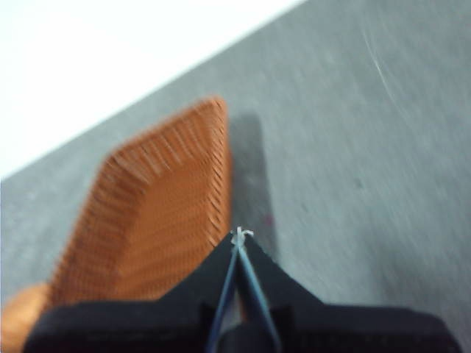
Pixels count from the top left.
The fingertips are 134 mm off the tabletop.
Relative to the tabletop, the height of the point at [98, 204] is 62 mm.
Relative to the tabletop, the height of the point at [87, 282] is 41 mm.
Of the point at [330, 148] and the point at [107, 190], the point at [330, 148] is lower.
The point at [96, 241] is 48 mm above the tabletop.
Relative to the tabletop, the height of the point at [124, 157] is 53 mm.
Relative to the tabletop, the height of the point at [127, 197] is 30 mm.
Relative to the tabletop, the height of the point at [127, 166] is 45 mm.
